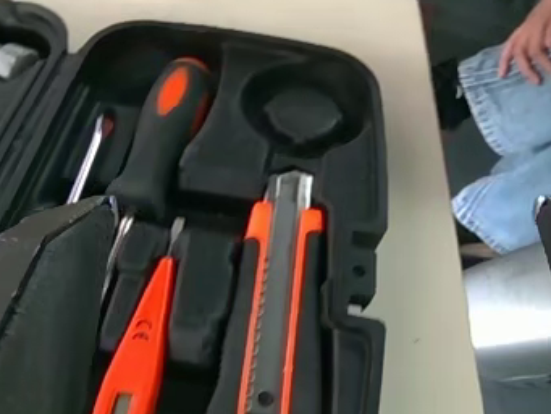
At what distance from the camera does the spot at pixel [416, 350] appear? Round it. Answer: 24 centimetres
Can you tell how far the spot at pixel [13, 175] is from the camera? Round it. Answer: 24 centimetres
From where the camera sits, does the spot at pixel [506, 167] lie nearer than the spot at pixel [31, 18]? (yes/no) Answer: no
